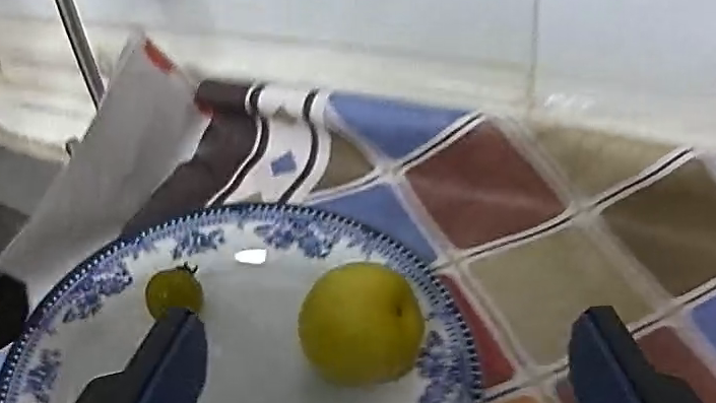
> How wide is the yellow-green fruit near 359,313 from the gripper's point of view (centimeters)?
4.9 cm
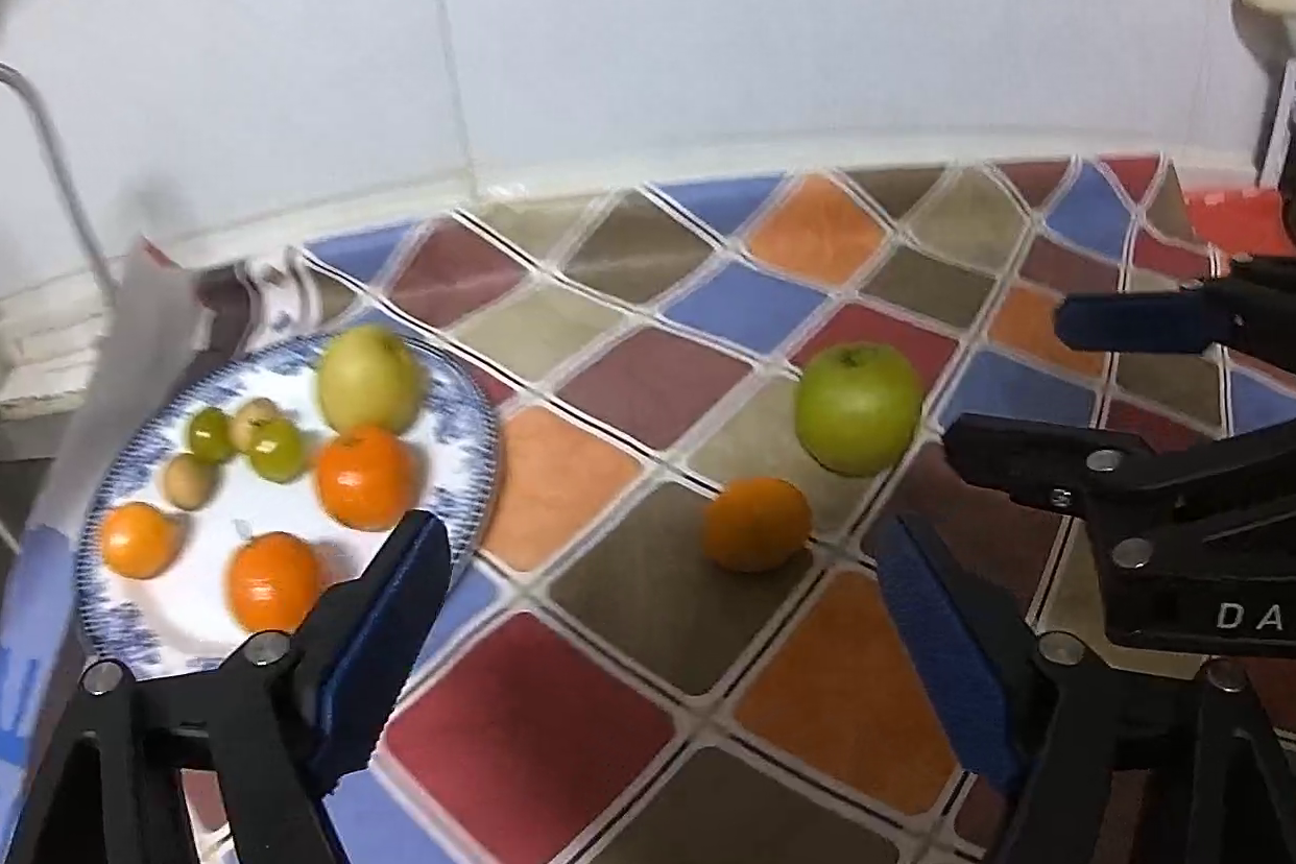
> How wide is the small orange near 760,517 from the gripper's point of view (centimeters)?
3.5 cm
